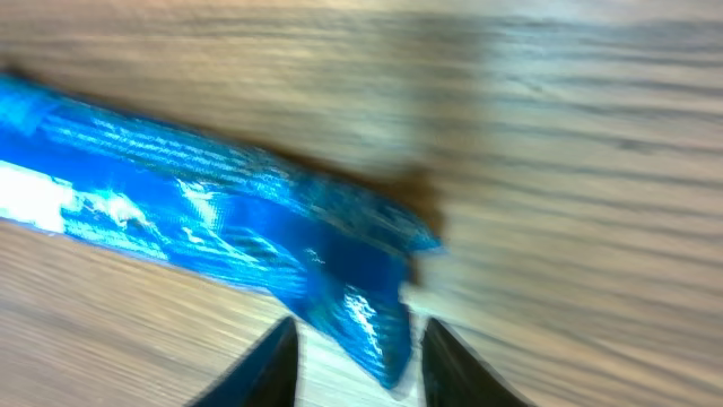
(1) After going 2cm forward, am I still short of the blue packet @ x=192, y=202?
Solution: yes
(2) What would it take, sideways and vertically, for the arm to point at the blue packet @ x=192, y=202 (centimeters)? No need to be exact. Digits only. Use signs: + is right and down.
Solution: [-5, -2]
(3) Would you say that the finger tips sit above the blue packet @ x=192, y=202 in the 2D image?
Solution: no
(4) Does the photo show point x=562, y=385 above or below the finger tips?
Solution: below
